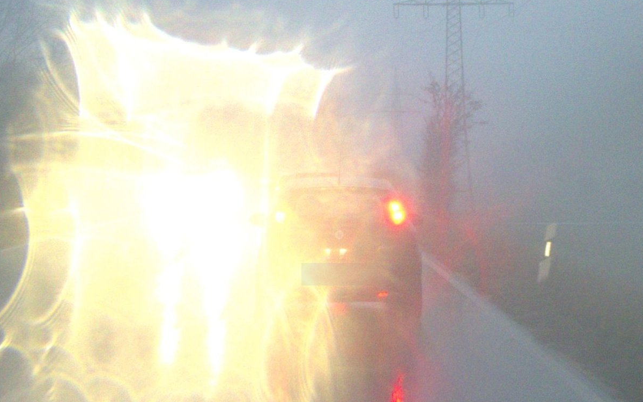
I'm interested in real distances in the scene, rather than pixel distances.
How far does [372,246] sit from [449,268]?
75cm

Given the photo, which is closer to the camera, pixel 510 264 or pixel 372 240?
pixel 372 240

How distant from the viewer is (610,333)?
658 inches

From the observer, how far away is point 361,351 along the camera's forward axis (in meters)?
17.3

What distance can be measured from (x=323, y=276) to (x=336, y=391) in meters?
1.08

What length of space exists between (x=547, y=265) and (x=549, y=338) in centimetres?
642

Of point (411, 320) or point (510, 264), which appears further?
point (510, 264)

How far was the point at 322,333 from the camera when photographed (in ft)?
56.7

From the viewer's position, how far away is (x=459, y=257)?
1729 centimetres

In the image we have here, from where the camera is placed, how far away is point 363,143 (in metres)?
17.4

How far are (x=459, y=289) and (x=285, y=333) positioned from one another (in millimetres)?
1689

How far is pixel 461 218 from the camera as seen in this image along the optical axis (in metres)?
17.3

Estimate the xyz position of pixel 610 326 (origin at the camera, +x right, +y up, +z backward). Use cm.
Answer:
(272, -118, -1728)

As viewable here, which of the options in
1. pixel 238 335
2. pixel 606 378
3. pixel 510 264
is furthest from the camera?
pixel 510 264

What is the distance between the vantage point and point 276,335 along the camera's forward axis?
1733cm

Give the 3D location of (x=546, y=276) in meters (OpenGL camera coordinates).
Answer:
(2.83, -0.94, -23.04)

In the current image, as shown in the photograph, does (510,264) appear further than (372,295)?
Yes

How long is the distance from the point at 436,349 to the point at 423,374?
0.28 meters

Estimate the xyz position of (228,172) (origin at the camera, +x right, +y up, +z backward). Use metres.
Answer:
(-3.14, 0.94, -61.71)

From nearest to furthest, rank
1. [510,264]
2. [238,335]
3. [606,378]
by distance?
[606,378] < [238,335] < [510,264]

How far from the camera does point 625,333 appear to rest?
16.7m

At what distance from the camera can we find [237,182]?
61848 mm

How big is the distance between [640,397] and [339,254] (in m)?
5.41
